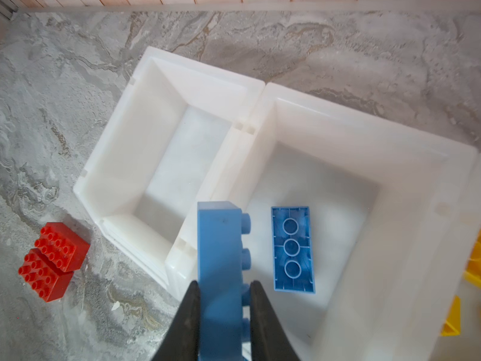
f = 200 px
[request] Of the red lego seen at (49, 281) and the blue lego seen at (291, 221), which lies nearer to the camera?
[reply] The blue lego
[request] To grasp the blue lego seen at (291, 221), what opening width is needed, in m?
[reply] 0.030 m
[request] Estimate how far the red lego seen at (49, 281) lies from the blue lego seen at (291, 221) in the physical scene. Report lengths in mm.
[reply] 285 mm
